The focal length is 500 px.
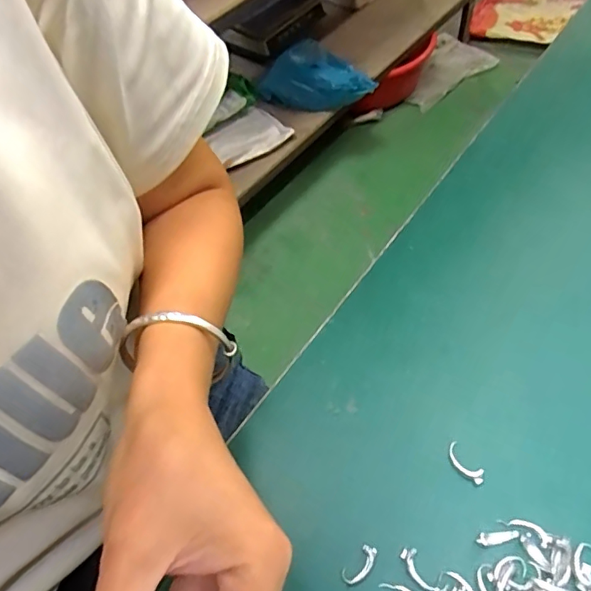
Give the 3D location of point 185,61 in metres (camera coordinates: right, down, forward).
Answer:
(-0.060, -0.128, 0.275)

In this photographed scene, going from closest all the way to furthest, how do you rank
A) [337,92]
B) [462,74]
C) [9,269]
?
[9,269] → [337,92] → [462,74]

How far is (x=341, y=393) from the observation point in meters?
0.31

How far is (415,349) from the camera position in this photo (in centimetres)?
33.0

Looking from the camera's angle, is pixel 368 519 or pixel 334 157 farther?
pixel 334 157

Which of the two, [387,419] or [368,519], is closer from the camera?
[368,519]

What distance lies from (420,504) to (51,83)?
26.7 centimetres

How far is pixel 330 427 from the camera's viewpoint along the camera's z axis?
30.1cm

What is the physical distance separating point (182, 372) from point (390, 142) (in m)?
1.48

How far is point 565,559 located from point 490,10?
203.4cm

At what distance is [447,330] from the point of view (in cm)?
33.7

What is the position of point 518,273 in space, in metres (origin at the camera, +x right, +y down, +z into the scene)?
(0.160, -0.016, 0.360)

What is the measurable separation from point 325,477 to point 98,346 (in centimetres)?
14.2

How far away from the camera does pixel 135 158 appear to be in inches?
10.72

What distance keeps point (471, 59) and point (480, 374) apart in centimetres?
166.1

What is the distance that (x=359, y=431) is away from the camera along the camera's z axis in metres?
0.30

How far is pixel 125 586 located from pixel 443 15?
5.670 feet

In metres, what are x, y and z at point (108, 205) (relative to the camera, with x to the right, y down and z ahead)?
(-0.089, -0.043, 0.239)

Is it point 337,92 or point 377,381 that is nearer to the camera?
point 377,381

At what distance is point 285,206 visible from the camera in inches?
57.48

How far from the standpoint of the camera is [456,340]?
333 mm

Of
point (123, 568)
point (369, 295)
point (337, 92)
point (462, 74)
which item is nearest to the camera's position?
point (123, 568)

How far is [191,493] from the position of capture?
0.18 m
